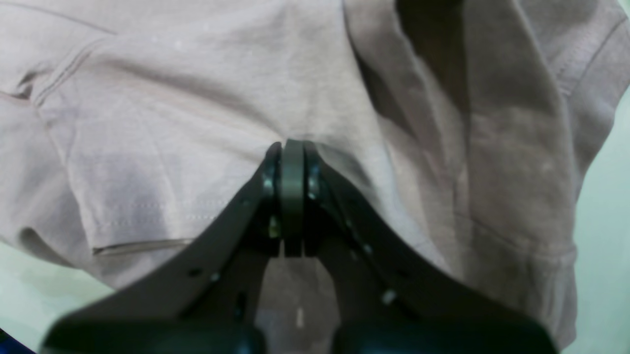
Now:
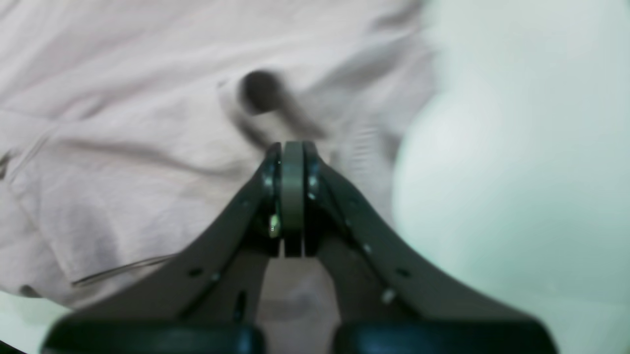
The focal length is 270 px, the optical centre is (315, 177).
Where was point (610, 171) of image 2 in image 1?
out of view
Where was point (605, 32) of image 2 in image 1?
out of view
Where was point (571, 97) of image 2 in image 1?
out of view
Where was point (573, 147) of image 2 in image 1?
out of view
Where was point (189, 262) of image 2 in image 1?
on the gripper
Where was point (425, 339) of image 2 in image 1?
on the gripper
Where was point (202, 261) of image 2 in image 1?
on the gripper
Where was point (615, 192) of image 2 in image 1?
out of view
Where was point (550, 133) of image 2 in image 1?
out of view
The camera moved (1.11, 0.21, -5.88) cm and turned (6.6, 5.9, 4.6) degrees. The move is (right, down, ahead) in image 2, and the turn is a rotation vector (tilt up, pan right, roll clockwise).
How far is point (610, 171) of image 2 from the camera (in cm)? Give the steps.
In image 1: out of view, so can't triangulate
Estimated depth ≈ 17.7 cm
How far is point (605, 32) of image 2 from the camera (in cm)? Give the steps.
In image 1: out of view, so can't triangulate
Estimated depth ≈ 17.2 cm
